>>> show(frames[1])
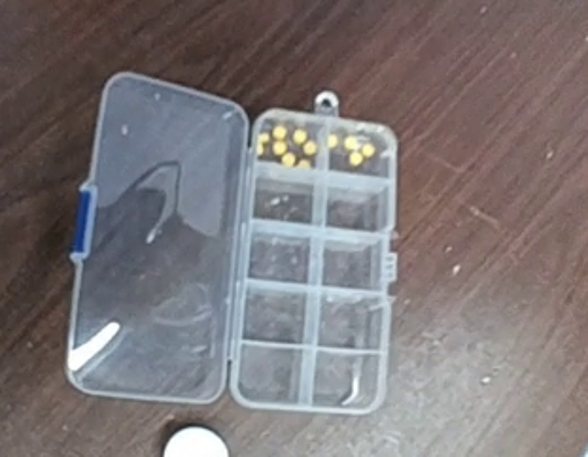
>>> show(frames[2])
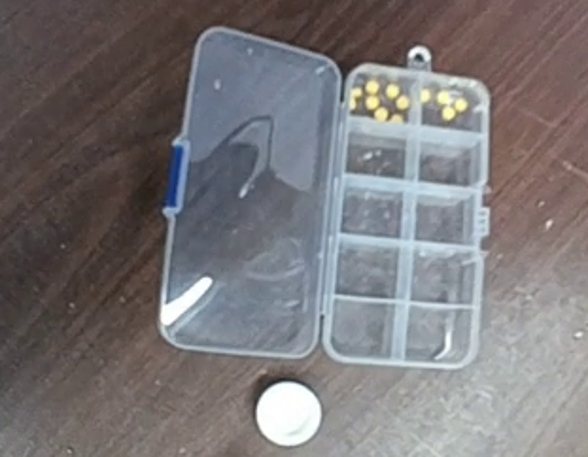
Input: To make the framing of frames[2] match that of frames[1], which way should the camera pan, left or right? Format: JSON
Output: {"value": "right"}
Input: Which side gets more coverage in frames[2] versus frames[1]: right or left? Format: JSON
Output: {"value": "left"}
